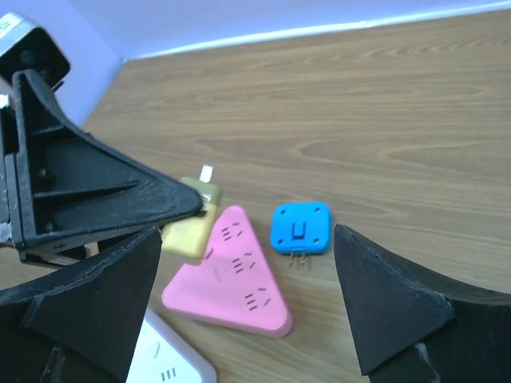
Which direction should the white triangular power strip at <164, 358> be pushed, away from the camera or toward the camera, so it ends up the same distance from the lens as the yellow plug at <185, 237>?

toward the camera

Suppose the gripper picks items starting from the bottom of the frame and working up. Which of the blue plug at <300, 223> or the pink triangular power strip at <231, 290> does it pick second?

the blue plug

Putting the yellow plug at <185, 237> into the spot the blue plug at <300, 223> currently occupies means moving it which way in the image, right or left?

right

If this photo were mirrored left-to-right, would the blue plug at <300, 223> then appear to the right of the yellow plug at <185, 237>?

no

